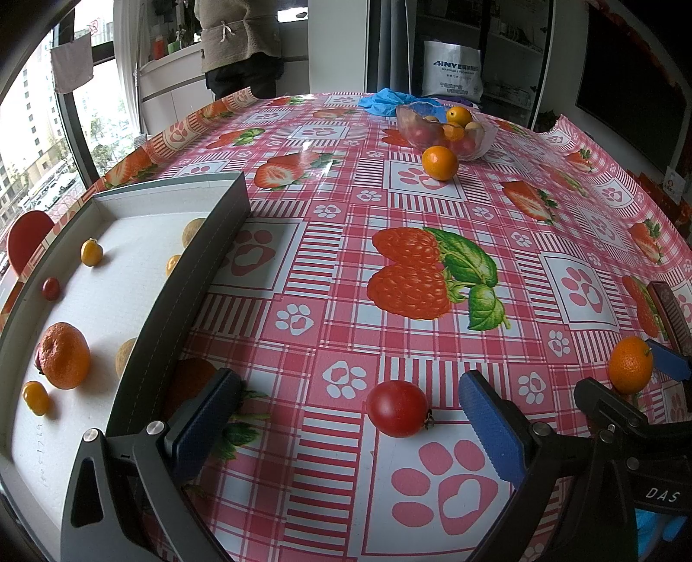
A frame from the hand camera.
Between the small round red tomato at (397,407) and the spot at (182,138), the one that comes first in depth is the small round red tomato at (397,407).
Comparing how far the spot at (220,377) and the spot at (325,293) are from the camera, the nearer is the spot at (220,377).
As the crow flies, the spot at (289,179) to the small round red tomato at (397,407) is 22 centimetres.
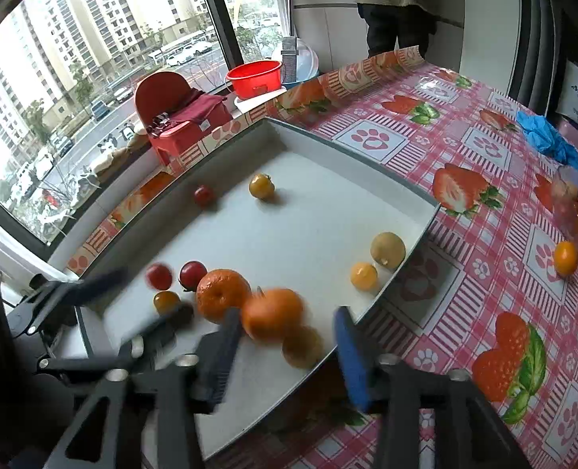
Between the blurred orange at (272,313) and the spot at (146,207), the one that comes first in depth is the blurred orange at (272,313).
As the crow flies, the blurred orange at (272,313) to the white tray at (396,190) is 15 centimetres.
